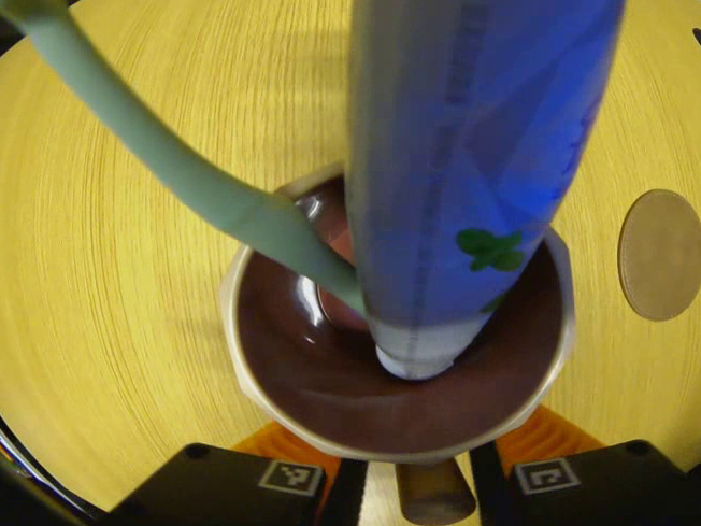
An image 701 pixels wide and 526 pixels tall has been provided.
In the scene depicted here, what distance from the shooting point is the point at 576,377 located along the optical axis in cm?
21.9

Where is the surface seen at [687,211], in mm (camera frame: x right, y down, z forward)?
(303, -48, 197)

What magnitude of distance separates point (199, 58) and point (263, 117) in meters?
0.102

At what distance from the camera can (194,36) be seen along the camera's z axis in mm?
220

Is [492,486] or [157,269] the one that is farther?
[157,269]

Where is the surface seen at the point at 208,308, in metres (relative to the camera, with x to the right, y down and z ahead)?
(-0.105, 0.038, 0.234)

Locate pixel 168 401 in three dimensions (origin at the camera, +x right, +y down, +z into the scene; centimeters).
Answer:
(-16.3, 13.4, 24.3)

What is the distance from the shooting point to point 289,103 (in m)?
0.220

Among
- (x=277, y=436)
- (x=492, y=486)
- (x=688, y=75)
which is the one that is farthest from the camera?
(x=688, y=75)

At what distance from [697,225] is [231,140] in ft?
1.364

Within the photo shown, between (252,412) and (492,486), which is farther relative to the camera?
(252,412)

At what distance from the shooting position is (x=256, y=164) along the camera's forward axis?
0.225m

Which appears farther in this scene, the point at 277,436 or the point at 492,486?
the point at 277,436

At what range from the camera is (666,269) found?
20.4 centimetres

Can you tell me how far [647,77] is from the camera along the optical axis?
188 millimetres

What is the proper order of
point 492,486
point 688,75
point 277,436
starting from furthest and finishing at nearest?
point 688,75
point 277,436
point 492,486

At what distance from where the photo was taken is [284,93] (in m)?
0.220

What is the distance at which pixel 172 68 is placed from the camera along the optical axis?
22.3cm

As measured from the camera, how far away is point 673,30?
0.172 m

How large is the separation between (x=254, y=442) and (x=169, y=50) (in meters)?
0.334

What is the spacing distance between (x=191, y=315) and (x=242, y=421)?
0.101m

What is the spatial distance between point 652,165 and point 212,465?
0.352m

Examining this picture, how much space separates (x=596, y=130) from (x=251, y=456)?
30.7 cm
